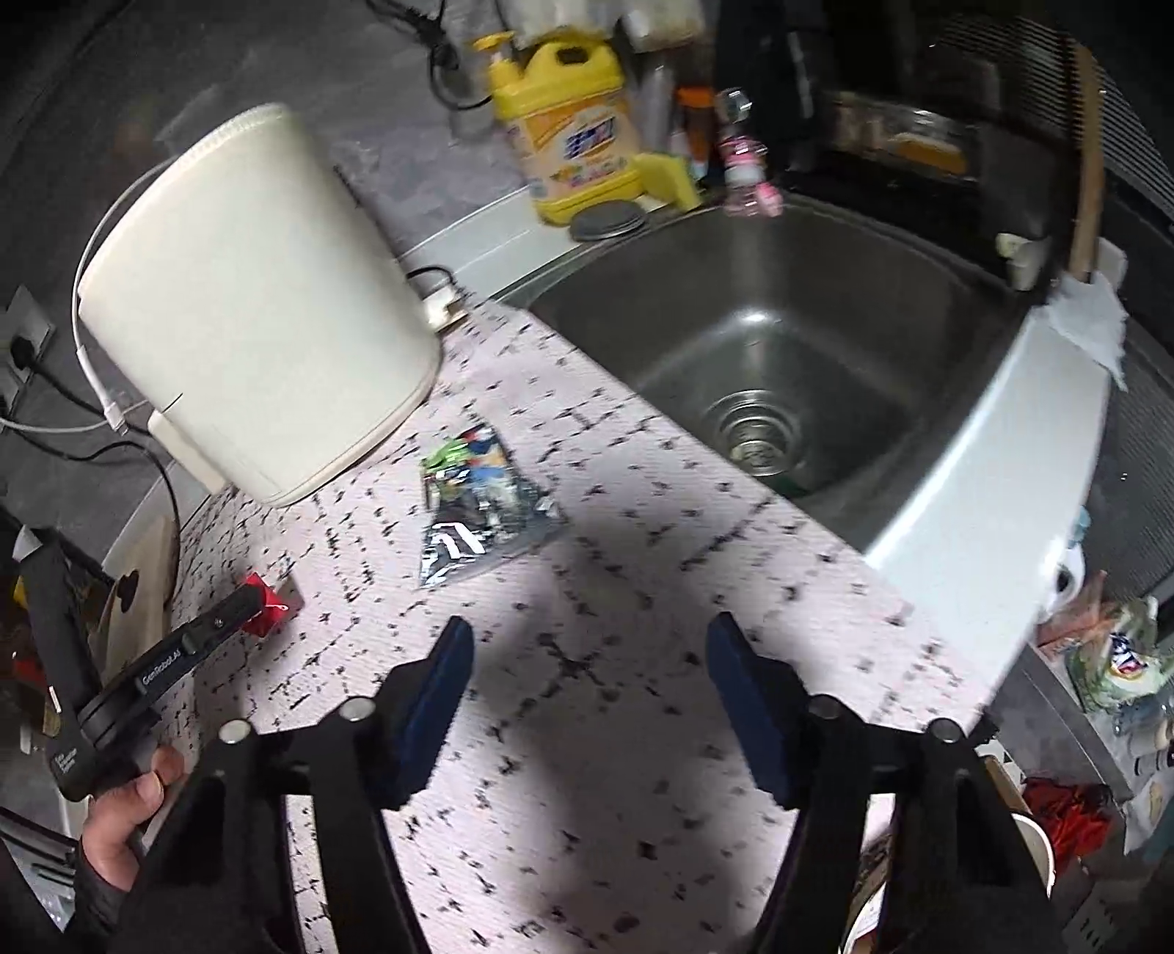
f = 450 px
Question: Which appears later when sweeping across the photo from left to right, the white kettle @ (249, 309) or the crumpled foil wrapper @ (476, 507)?
Answer: the crumpled foil wrapper

Question: Suppose the crumpled foil wrapper @ (476, 507) and the white kettle @ (249, 309) switched positions. On which side of the white kettle @ (249, 309) would the crumpled foil wrapper @ (476, 507) then be, left or right?
Answer: left

